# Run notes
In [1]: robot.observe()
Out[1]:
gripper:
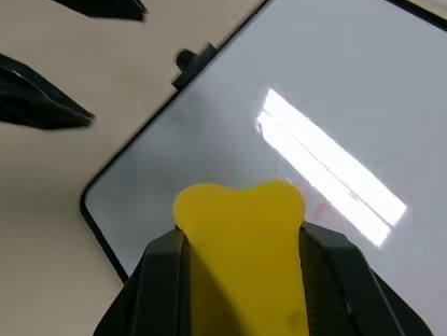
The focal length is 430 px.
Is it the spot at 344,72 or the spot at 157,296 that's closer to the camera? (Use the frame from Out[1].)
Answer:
spot at 157,296
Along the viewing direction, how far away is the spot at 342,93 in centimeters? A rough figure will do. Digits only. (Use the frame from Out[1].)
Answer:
22
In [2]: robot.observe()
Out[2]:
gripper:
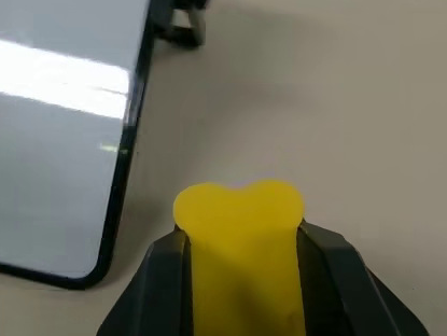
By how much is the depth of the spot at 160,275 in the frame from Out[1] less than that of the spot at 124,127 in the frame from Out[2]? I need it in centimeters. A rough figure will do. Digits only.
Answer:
6
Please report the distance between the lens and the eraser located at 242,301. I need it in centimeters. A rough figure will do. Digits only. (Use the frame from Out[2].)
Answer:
9
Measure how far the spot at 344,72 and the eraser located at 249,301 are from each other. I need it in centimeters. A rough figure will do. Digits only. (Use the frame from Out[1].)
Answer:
16
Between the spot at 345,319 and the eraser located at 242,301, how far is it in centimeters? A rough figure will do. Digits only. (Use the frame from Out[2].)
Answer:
3
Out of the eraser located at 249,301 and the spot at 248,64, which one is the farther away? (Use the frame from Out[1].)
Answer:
spot at 248,64
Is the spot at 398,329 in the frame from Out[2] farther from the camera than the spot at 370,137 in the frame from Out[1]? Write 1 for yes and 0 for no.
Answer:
0
